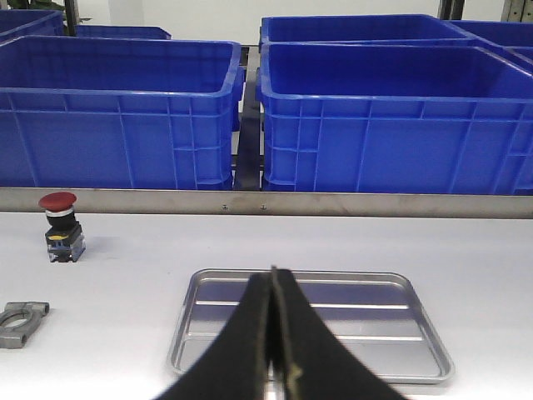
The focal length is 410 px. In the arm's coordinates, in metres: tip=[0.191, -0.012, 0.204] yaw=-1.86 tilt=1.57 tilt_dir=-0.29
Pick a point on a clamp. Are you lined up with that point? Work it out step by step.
Clamp: at (13, 337)
Where the gripper would land if it went straight down: below the picture
Gap right in the picture ≈ -0.217 m
Gap up in the picture ≈ 0.191 m
Picture right, in the arm's axes = (cos(yaw), sin(yaw)) = (cos(-1.86), sin(-1.86)) = (-0.285, -0.958)
Picture up, in the arm's axes = (-sin(yaw), cos(yaw)) = (0.958, -0.285)
Move = gap right · picture right + gap up · picture up = -0.217 · (-0.285, -0.958) + 0.191 · (0.958, -0.285) = (0.245, 0.153) m
Goal = tip + move = (0.191, -0.012) + (0.245, 0.153) = (0.436, 0.141) m
Length of the move = √(0.245² + 0.153²) = 0.289 m
Lined up (within 0.02 m)? 0.289 ≥ 0.02, so no
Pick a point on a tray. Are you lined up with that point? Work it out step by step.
Tray: at (372, 310)
Where the gripper would land if it went straight down: below the picture
Gap right in the picture ≈ 0.108 m
Gap up in the picture ≈ 0.245 m
Picture right, in the arm's axes = (cos(yaw), sin(yaw)) = (cos(-1.86), sin(-1.86)) = (-0.285, -0.958)
Picture up, in the arm's axes = (-sin(yaw), cos(yaw)) = (0.958, -0.285)
Move = gap right · picture right + gap up · picture up = 0.108 · (-0.285, -0.958) + 0.245 · (0.958, -0.285) = (0.204, -0.173) m
Goal = tip + move = (0.191, -0.012) + (0.204, -0.173) = (0.395, -0.185) m
Length of the move = √(0.204² + (-0.173)²) = 0.267 m
Lined up (within 0.02 m)? 0.267 ≥ 0.02, so no
